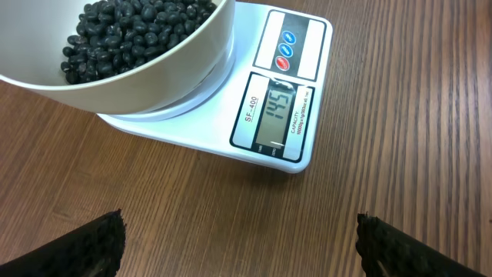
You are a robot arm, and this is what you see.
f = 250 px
pre-approach fingertip alignment for the display at (275, 111)	2.3 centimeters right / 0.4 centimeters up
TCP correction for the round white bowl at (38, 22)	16.1 centimeters left / 6.9 centimeters up
TCP advance needed to reach the scale at (244, 118)	11.4 centimeters
distance from camera to the round white bowl at (38, 22)	19.1 centimeters
